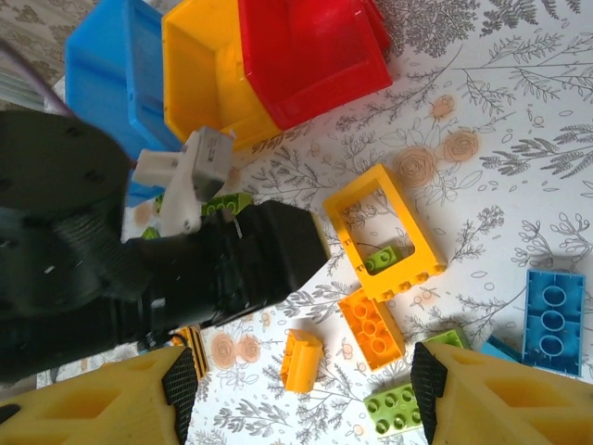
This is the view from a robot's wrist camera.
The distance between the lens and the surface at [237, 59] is 18.1in.
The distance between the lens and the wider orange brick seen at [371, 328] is 12.2in.
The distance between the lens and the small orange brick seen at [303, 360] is 12.8in.
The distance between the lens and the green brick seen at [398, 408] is 11.2in.
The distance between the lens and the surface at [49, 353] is 6.4in.
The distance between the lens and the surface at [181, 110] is 16.4in.
